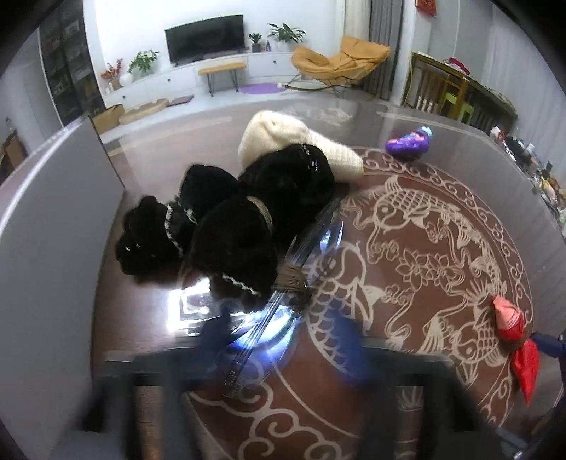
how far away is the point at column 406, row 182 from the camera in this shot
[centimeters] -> Approximately 20.2 centimetres
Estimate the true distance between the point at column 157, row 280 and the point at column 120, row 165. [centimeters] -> Approximately 22.3 centimetres
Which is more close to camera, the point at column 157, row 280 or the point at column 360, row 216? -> The point at column 157, row 280
